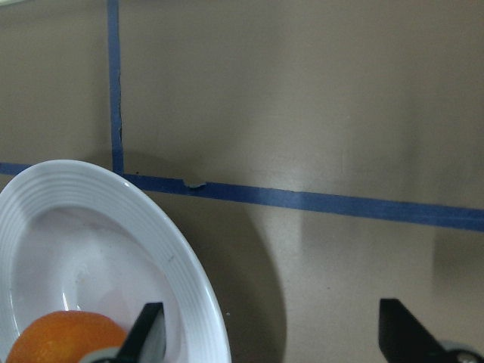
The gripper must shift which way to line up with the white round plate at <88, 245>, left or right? Hmm, left.
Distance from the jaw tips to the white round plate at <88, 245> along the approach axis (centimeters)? Close to 9.6 cm.
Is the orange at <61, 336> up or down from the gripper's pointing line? You'd move down.
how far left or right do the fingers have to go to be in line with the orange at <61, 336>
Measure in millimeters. Best guess: 119 mm to the left.
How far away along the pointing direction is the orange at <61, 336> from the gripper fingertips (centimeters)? Approximately 4.2 cm.
